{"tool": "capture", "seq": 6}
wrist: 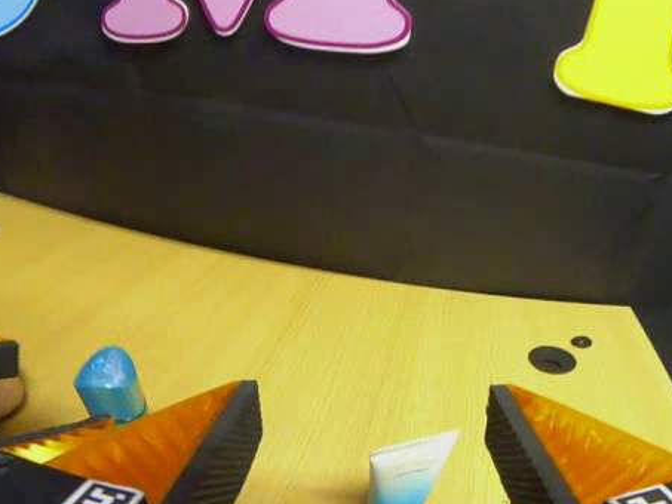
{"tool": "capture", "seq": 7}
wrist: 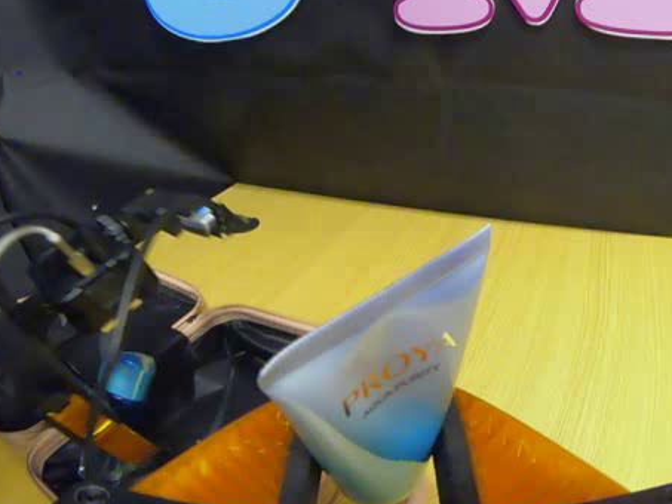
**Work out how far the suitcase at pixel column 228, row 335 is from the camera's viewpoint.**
47.0 cm

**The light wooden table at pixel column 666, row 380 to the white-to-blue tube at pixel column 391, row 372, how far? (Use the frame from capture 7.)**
44.6 cm

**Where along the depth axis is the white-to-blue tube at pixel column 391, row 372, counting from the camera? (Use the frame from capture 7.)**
10.1 cm

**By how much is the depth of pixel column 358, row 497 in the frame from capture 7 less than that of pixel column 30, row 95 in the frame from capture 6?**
44.6 cm

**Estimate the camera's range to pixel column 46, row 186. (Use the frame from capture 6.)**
67.3 cm

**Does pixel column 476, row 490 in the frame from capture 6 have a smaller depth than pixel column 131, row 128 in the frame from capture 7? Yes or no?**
Yes

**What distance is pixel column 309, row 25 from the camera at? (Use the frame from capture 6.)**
45.2 cm

